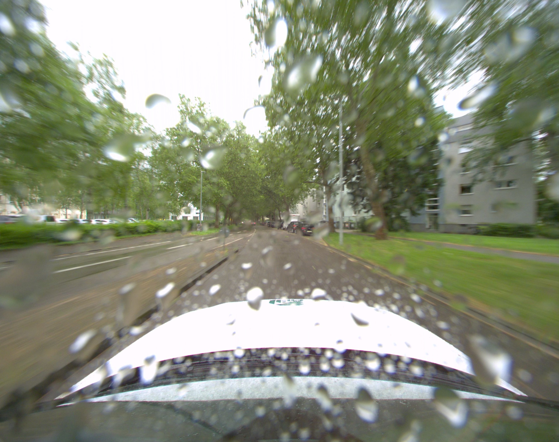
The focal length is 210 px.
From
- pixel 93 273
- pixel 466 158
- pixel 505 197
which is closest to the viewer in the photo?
pixel 93 273

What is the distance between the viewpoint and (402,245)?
1082 cm

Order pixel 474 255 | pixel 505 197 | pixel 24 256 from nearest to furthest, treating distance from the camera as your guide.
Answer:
pixel 474 255 → pixel 24 256 → pixel 505 197

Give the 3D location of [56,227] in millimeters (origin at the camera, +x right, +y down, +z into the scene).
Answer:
(-14108, 462, 13028)

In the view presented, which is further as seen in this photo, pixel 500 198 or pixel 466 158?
pixel 500 198

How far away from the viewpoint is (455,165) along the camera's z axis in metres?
28.2

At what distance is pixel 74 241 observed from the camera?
555 inches

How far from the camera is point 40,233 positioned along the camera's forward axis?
40.4 feet

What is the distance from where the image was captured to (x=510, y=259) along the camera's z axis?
7179mm

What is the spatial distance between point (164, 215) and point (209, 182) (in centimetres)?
4045

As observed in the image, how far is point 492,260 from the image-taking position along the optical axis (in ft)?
21.4

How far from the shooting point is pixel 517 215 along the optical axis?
24217mm

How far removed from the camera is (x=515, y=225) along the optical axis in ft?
74.2

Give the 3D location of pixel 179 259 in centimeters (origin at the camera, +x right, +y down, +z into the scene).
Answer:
(-377, 142, 760)

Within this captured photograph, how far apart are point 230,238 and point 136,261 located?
35.4 ft

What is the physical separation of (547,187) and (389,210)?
82.1ft

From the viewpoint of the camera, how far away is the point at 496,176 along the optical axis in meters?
25.4

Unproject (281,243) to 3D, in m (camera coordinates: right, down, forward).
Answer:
(-0.13, 1.58, 13.90)

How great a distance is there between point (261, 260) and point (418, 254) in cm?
588

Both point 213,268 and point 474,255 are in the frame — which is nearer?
point 213,268

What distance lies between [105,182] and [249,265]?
20.9m

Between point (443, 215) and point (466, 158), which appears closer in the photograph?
point (466, 158)

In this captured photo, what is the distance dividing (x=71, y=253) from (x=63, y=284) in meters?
7.95
